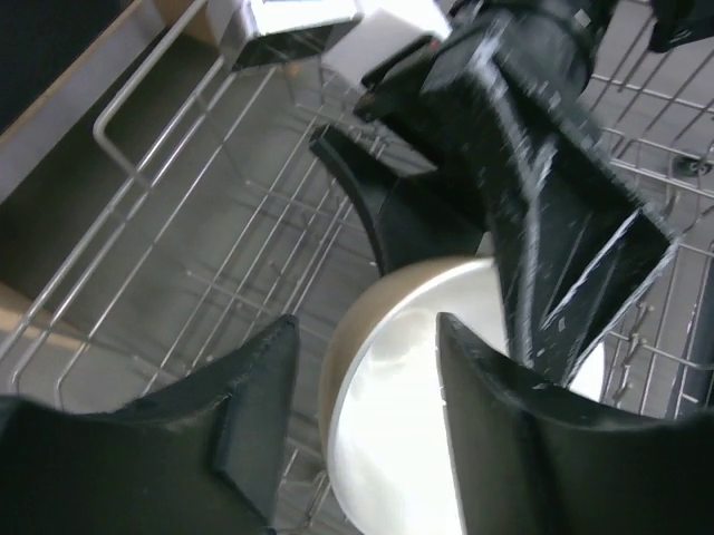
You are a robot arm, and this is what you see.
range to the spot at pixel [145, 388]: 41 centimeters
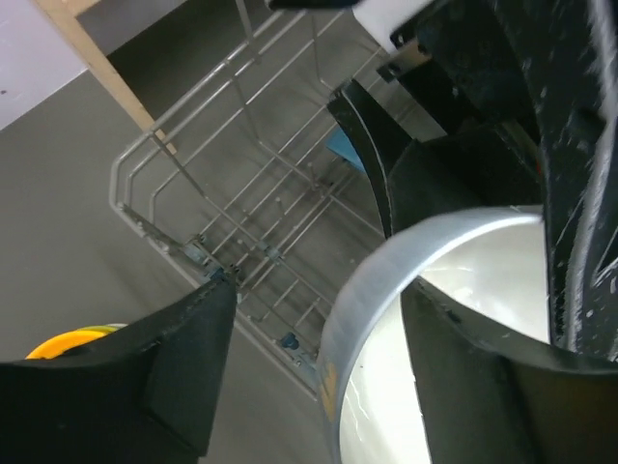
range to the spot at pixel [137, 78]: 51 centimeters
